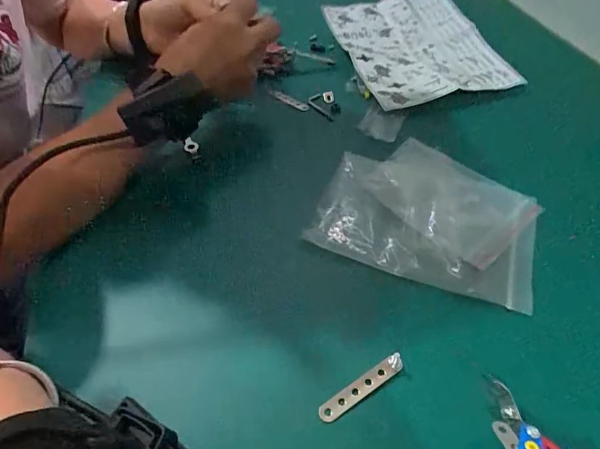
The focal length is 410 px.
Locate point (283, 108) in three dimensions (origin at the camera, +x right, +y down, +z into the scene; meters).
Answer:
(-0.018, -0.130, 0.464)

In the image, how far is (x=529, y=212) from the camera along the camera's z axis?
0.33 metres

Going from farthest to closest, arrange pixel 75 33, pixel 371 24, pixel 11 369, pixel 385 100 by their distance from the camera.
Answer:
pixel 75 33, pixel 371 24, pixel 385 100, pixel 11 369

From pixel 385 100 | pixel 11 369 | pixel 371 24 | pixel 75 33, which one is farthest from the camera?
pixel 75 33

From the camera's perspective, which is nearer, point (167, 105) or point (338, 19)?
point (167, 105)

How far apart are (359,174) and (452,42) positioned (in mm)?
265

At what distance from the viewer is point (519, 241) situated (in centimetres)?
30.5

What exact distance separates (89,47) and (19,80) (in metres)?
0.21

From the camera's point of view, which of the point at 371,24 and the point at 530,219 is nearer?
the point at 530,219

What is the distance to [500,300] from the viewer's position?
0.28 metres

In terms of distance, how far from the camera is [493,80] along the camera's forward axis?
46.1 cm

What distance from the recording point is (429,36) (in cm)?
51.4

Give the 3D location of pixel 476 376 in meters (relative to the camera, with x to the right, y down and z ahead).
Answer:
(0.104, 0.090, 0.243)

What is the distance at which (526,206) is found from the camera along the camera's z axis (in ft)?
1.09

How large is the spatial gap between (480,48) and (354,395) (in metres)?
0.44

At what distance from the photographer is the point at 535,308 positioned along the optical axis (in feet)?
0.91

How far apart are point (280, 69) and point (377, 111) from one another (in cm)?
14.8

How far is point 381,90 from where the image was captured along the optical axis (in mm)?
452

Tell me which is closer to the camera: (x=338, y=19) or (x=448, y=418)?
(x=448, y=418)

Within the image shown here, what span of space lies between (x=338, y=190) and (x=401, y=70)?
214 millimetres

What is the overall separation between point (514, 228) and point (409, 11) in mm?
380

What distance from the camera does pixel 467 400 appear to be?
236 millimetres

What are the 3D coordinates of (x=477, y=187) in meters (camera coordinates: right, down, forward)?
(0.147, -0.031, 0.341)
